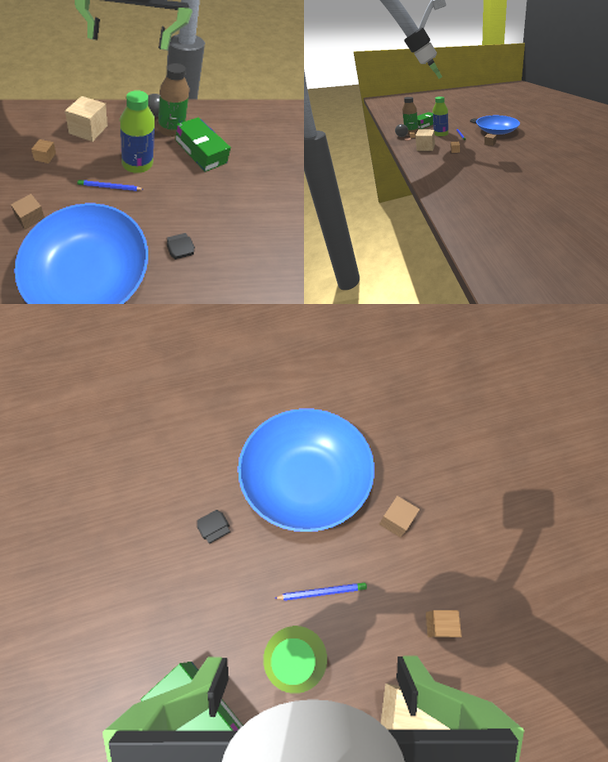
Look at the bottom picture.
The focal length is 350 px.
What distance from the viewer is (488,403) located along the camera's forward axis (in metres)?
0.443

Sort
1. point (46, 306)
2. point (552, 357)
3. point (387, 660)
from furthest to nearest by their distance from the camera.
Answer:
point (46, 306) > point (552, 357) > point (387, 660)

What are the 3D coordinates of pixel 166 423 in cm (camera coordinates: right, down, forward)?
(-17.2, -13.6, 44.1)

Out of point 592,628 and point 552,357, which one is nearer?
point 592,628

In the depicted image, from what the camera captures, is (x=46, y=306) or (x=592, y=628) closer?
(x=592, y=628)

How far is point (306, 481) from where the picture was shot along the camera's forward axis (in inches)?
16.14

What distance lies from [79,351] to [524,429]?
0.586 meters

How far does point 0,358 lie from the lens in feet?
1.558

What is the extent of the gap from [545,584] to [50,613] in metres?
0.529

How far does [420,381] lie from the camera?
454 millimetres

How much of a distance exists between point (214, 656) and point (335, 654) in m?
0.123

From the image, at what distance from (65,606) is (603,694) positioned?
556 mm

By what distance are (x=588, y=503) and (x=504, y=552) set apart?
0.122 m

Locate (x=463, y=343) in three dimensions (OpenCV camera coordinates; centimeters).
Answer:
(21.5, -25.5, 47.2)

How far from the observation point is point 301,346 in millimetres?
475

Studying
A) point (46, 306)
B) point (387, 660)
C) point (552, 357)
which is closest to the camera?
point (387, 660)

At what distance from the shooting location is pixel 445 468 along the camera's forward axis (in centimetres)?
41.6

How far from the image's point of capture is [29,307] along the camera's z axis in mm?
501

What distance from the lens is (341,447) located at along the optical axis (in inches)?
16.25

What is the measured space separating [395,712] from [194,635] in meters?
0.209

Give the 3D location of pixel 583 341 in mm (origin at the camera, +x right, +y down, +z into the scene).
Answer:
(379, -257, 470)

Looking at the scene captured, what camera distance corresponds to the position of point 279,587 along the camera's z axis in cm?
37.7
